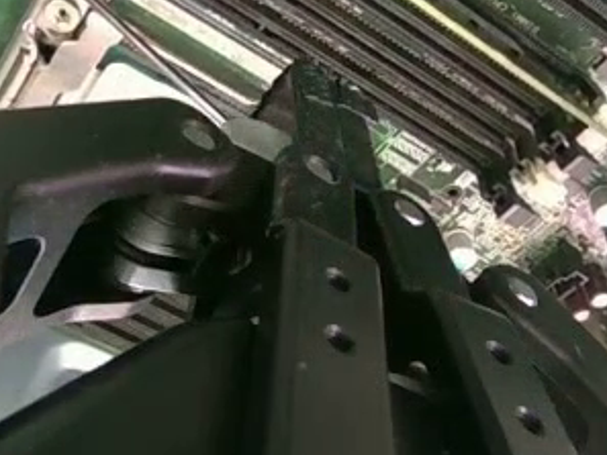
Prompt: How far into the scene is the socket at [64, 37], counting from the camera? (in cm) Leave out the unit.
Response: 19.4

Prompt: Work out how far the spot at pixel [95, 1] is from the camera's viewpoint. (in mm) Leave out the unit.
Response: 183

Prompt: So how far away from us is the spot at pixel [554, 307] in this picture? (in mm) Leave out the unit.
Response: 121

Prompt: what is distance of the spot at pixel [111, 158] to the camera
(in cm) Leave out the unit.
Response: 9.5

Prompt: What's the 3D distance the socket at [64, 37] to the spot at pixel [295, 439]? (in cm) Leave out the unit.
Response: 15.3

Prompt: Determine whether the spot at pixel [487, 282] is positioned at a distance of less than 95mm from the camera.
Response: no

